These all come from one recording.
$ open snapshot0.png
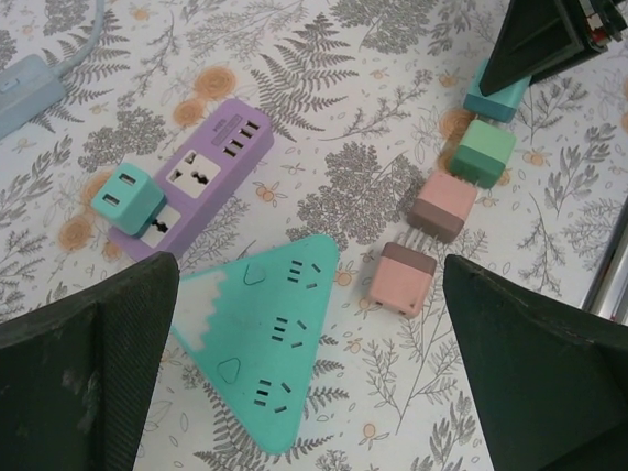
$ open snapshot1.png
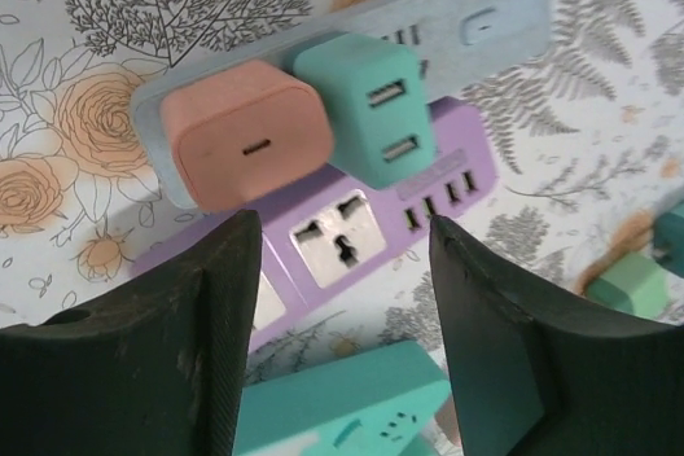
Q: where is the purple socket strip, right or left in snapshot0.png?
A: left
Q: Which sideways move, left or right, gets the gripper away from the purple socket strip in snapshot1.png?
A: left
